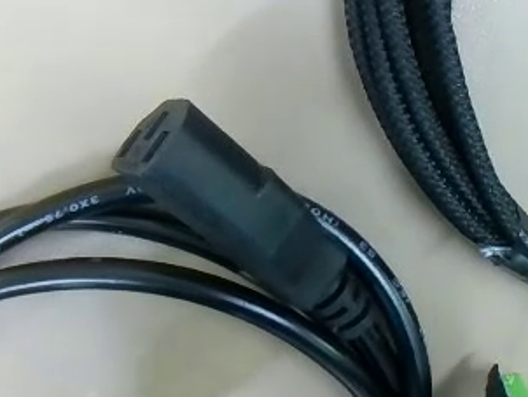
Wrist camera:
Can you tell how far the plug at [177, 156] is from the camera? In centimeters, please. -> 9.9 cm.
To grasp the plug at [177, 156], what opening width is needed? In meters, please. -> 0.016 m.
